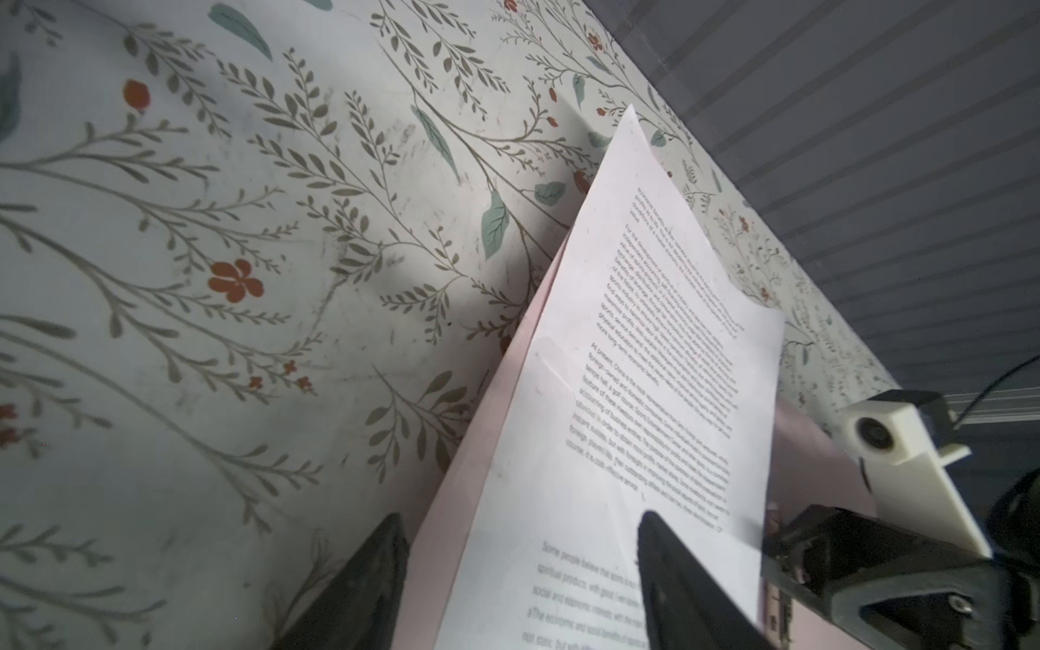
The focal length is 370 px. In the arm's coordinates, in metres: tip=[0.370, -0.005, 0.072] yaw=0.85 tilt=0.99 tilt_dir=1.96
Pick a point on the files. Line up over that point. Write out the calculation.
Files: at (648, 366)
Going straight down, the gripper lands at: (431, 518)
Error right in the picture ~ 0.112 m
Error up in the picture ~ 0.068 m
Picture right, in the arm's axes = (cos(yaw), sin(yaw)) = (cos(0.85), sin(0.85)) = (0.660, 0.751)
Picture up, in the arm's axes = (-sin(yaw), cos(yaw)) = (-0.751, 0.660)
Move = error right * picture right + error up * picture up = 0.112 * (0.660, 0.751) + 0.068 * (-0.751, 0.660) = (0.023, 0.129) m
New position = tip + move = (0.370, -0.005) + (0.023, 0.129) = (0.393, 0.124) m
Distance to move = sqrt(0.023**2 + 0.129**2) = 0.131 m
Lined up before the move (within 0.02 m)? 0.131 >= 0.02, so no
